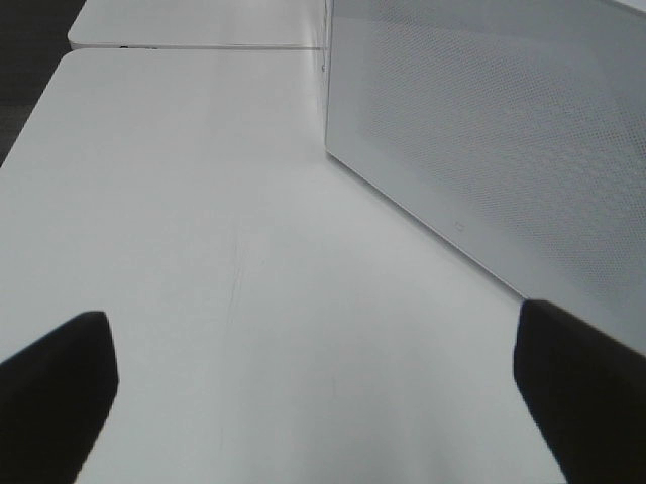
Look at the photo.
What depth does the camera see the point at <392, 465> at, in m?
Close to 0.319 m.

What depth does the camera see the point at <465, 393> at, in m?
Close to 0.351 m.

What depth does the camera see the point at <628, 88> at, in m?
Close to 0.261 m.

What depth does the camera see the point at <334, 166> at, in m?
Close to 0.509 m.

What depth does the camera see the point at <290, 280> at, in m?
Close to 0.414 m.

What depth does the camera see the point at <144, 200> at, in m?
Close to 0.475 m.

